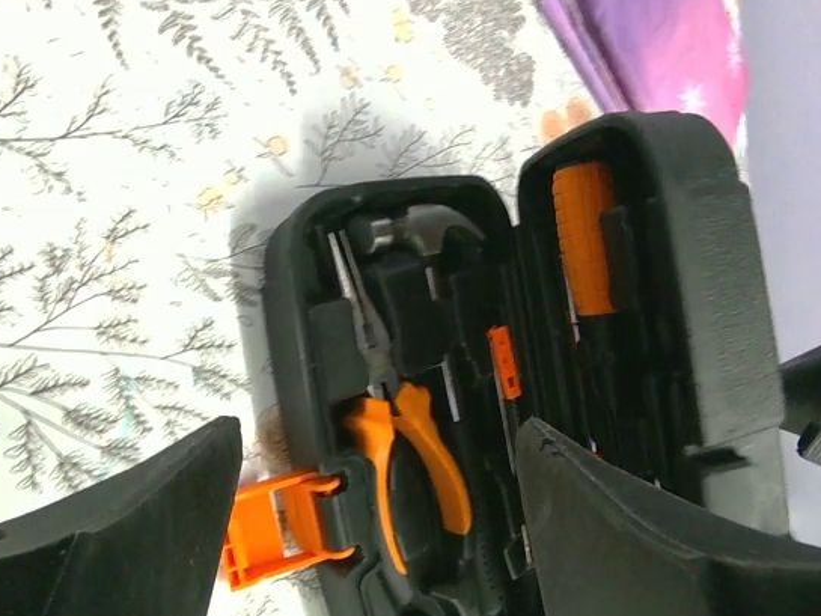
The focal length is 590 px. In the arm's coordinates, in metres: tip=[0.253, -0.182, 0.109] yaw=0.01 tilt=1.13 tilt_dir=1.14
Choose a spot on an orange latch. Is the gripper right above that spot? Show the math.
Orange latch: at (255, 553)
Where the gripper would land: (204, 420)
Gap right in the image ≈ 0.018 m
Gap up in the image ≈ -0.051 m
Image right, in the arm's axes = (cos(yaw), sin(yaw)) = (cos(0.01), sin(0.01)) = (1.000, 0.010)
Image up, in the arm's axes = (-sin(yaw), cos(yaw)) = (-0.010, 1.000)
Move = gap right * image right + gap up * image up = 0.018 * (1.000, 0.010) + (-0.051) * (-0.010, 1.000) = (0.019, -0.051) m
New position = tip + move = (0.253, -0.182) + (0.019, -0.051) = (0.272, -0.233) m
Length of the move = sqrt(0.019^2 + (-0.051)^2) = 0.054 m
Lined up (within 0.02 m)? 0.054 >= 0.02, so no
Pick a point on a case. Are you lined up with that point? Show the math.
Case: at (699, 365)
Where the gripper would land: (204, 420)
Gap right in the image ≈ 0.087 m
Gap up in the image ≈ 0.019 m
Image right, in the arm's axes = (cos(yaw), sin(yaw)) = (cos(0.01), sin(0.01)) = (1.000, 0.010)
Image up, in the arm's axes = (-sin(yaw), cos(yaw)) = (-0.010, 1.000)
Move = gap right * image right + gap up * image up = 0.087 * (1.000, 0.010) + 0.019 * (-0.010, 1.000) = (0.087, 0.020) m
New position = tip + move = (0.253, -0.182) + (0.087, 0.020) = (0.340, -0.162) m
Length of the move = sqrt(0.087^2 + 0.020^2) = 0.089 m
Lined up (within 0.02 m)? 0.089 >= 0.02, so no
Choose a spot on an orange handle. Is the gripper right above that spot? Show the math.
Orange handle: at (415, 423)
Where the gripper would land: (204, 420)
Gap right in the image ≈ 0.083 m
Gap up in the image ≈ -0.002 m
Image right, in the arm's axes = (cos(yaw), sin(yaw)) = (cos(0.01), sin(0.01)) = (1.000, 0.010)
Image up, in the arm's axes = (-sin(yaw), cos(yaw)) = (-0.010, 1.000)
Move = gap right * image right + gap up * image up = 0.083 * (1.000, 0.010) + (-0.002) * (-0.010, 1.000) = (0.083, -0.001) m
New position = tip + move = (0.253, -0.182) + (0.083, -0.001) = (0.336, -0.183) m
Length of the move = sqrt(0.083^2 + (-0.001)^2) = 0.083 m
Lined up (within 0.02 m)? 0.083 >= 0.02, so no
